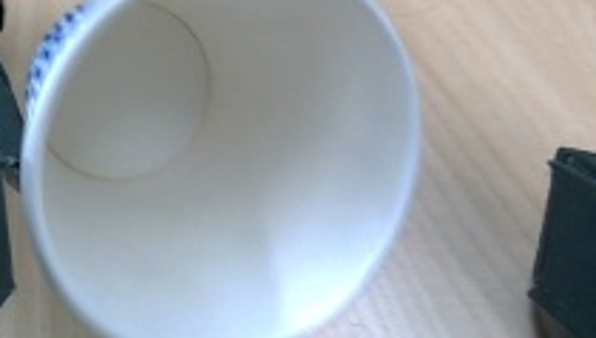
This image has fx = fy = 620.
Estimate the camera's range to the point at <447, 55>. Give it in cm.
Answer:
That's 32.5 centimetres.
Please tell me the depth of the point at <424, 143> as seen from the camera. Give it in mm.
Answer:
282 millimetres.
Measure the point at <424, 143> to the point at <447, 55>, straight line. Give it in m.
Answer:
About 0.066 metres.
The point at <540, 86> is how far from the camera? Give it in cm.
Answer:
30.4 centimetres.
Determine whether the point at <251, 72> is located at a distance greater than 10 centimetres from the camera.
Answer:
Yes
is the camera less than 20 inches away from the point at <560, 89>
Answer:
Yes
